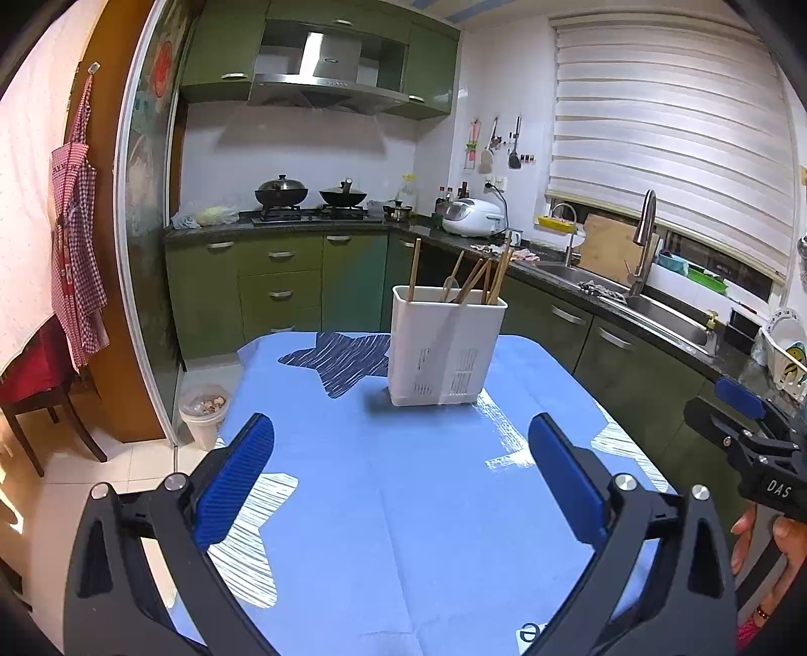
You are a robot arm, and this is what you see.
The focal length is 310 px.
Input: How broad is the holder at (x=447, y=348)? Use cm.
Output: ~14 cm
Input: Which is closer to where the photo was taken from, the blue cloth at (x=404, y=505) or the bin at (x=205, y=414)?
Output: the blue cloth
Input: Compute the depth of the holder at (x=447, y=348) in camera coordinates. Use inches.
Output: ~16 in
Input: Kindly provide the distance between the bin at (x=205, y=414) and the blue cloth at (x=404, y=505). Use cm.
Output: ~112 cm
